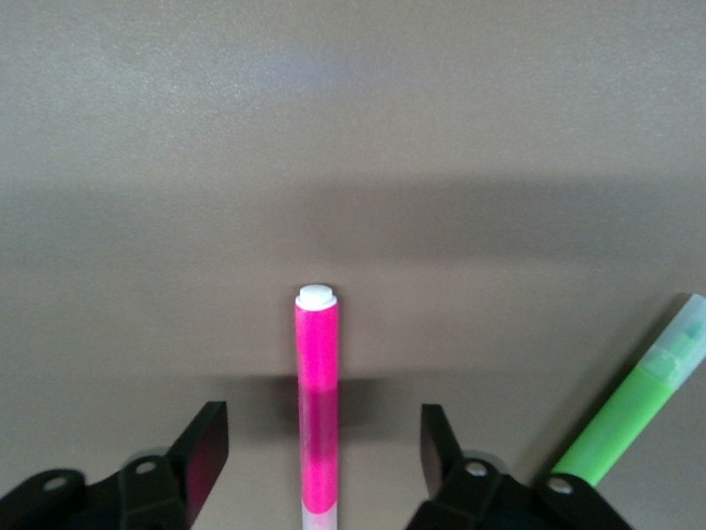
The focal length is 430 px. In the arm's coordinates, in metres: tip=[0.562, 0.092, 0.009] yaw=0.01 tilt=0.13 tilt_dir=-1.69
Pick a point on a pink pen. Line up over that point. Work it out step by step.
Pink pen: at (316, 403)
Spot straight below the gripper: (327, 422)
Offset right in the picture ~ -0.004 m
Offset up in the picture ~ 0.009 m
Picture right, in the arm's axes = (cos(yaw), sin(yaw)) = (cos(0.01), sin(0.01)) = (1.000, 0.010)
Picture up, in the arm's axes = (-sin(yaw), cos(yaw)) = (-0.010, 1.000)
Move = offset right * picture right + offset up * picture up = -0.004 * (1.000, 0.010) + 0.009 * (-0.010, 1.000) = (-0.004, 0.009) m
Target = tip + move = (0.562, 0.092) + (-0.004, 0.009) = (0.558, 0.101) m
Length of the move = sqrt((-0.004)**2 + 0.009**2) = 0.010 m
Lined up before the move (within 0.02 m)? 0.010 < 0.02, so yes
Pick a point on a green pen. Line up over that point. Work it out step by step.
Green pen: at (641, 403)
Spot straight below the gripper: (327, 422)
Offset right in the picture ~ 0.122 m
Offset up in the picture ~ 0.005 m
Picture right, in the arm's axes = (cos(yaw), sin(yaw)) = (cos(0.01), sin(0.01)) = (1.000, 0.010)
Picture up, in the arm's axes = (-sin(yaw), cos(yaw)) = (-0.010, 1.000)
Move = offset right * picture right + offset up * picture up = 0.122 * (1.000, 0.010) + 0.005 * (-0.010, 1.000) = (0.122, 0.006) m
Target = tip + move = (0.562, 0.092) + (0.122, 0.006) = (0.684, 0.098) m
Length of the move = sqrt(0.122**2 + 0.006**2) = 0.122 m
Lined up before the move (within 0.02 m)? 0.122 >= 0.02, so no
